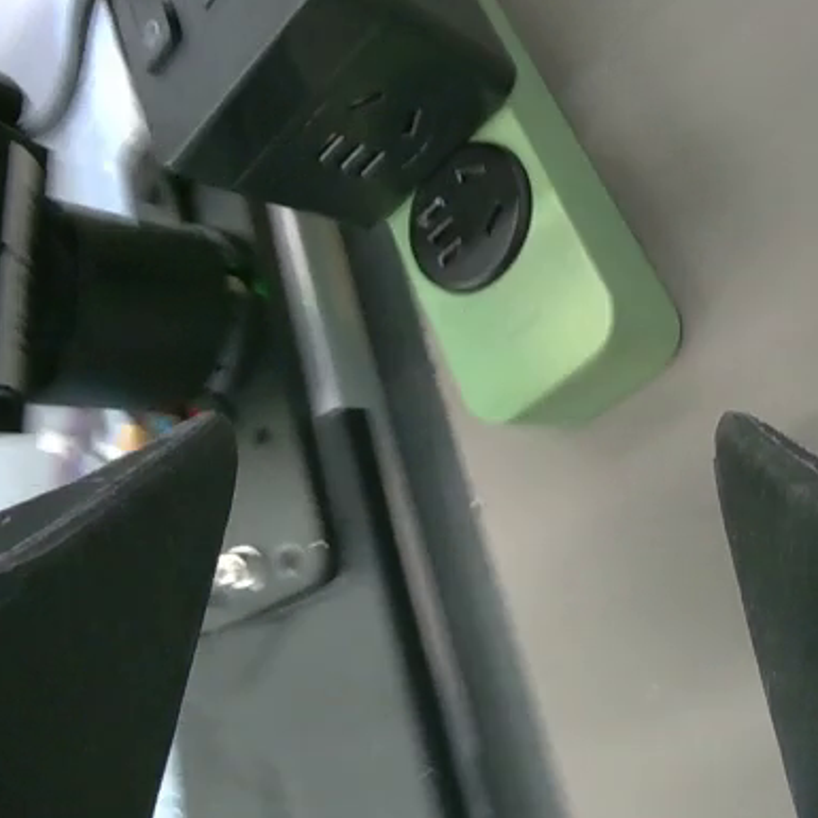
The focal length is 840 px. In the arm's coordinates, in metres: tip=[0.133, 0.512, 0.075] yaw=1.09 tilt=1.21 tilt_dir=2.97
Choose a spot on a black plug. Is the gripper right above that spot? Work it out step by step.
Black plug: at (313, 49)
Where the gripper would land: (635, 453)
Offset right in the image ≈ -0.021 m
Offset up in the image ≈ 0.073 m
Image right, in the arm's axes = (cos(yaw), sin(yaw)) = (cos(1.09), sin(1.09)) = (0.462, 0.887)
Image up, in the arm's axes = (-sin(yaw), cos(yaw)) = (-0.887, 0.462)
Move = offset right × image right + offset up × image up = -0.021 × (0.462, 0.887) + 0.073 × (-0.887, 0.462) = (-0.074, 0.015) m
Target = tip + move = (0.133, 0.512) + (-0.074, 0.015) = (0.059, 0.527) m
Distance to move = √((-0.074)² + 0.015²) = 0.076 m
Lined up (within 0.02 m)? 0.076 ≥ 0.02, so no
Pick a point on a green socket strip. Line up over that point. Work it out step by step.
Green socket strip: at (572, 330)
Where the gripper would land: (635, 453)
Offset right in the image ≈ 0.002 m
Offset up in the image ≈ 0.025 m
Image right, in the arm's axes = (cos(yaw), sin(yaw)) = (cos(1.09), sin(1.09)) = (0.462, 0.887)
Image up, in the arm's axes = (-sin(yaw), cos(yaw)) = (-0.887, 0.462)
Move = offset right × image right + offset up × image up = 0.002 × (0.462, 0.887) + 0.025 × (-0.887, 0.462) = (-0.021, 0.013) m
Target = tip + move = (0.133, 0.512) + (-0.021, 0.013) = (0.112, 0.525) m
Distance to move = √((-0.021)² + 0.013²) = 0.025 m
Lined up already (within 0.02 m)? 0.025 ≥ 0.02, so no
